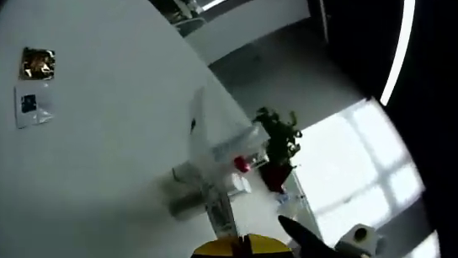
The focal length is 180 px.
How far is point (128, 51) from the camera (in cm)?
32.4
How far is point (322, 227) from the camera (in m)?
2.08
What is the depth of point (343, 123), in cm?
232.2
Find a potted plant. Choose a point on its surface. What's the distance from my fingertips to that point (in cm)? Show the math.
Where the fingertips would meet: pixel (234, 221), depth ≈ 12.4 cm
Potted plant: pixel (281, 147), depth ≈ 98.9 cm
Ahead = object depth - fingertip depth = 98.9 - 12.4 = 86.5 cm
Right of the fingertips ≈ 25.0 cm
Down from the fingertips ≈ -8.5 cm
Distance = √(ahead² + right² + down²) = √(86.5² + 25.0² + (-8.5)²) = 90.4 cm
